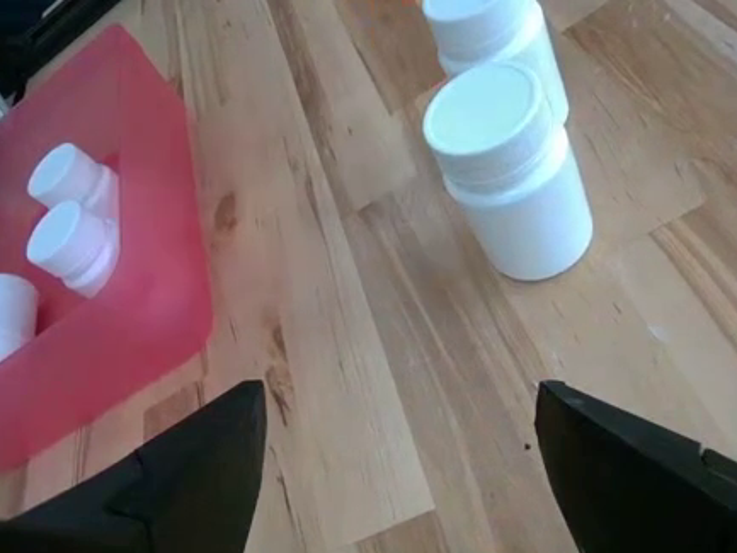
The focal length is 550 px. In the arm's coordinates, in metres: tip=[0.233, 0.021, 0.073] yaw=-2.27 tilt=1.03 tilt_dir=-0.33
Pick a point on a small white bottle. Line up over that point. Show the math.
Small white bottle: pixel (492, 130)
Spot straight below the gripper: (538, 495)
Offset right in the image: about 0.023 m, after correcting for the viewing angle (in raw pixels, the point is left of the landing spot)
Offset up in the image: about 0.081 m
Image right, in the arm's axes = (cos(yaw), sin(yaw)) = (cos(-2.27), sin(-2.27)) = (-0.644, -0.765)
Image up, in the arm's axes = (-sin(yaw), cos(yaw)) = (0.765, -0.644)
Move = offset right * image right + offset up * image up = 0.023 * (-0.644, -0.765) + 0.081 * (0.765, -0.644) = (0.047, -0.070) m
New position = tip + move = (0.233, 0.021) + (0.047, -0.070) = (0.280, -0.049) m
Distance to move = sqrt(0.047^2 + (-0.070)^2) = 0.084 m
Lined up before moving (within 0.02 m)? 0.084 >= 0.02, so no
